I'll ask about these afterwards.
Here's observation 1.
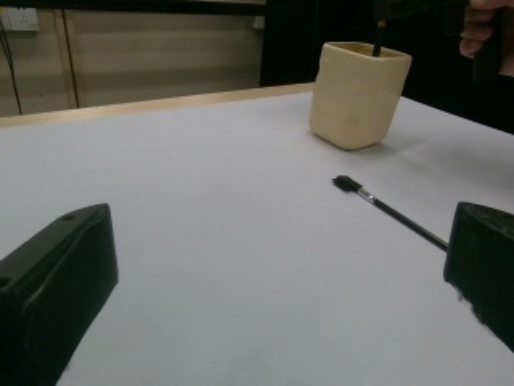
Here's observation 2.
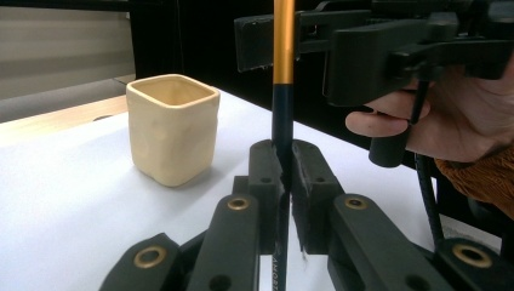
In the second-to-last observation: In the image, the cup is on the right.
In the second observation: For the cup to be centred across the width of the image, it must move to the right.
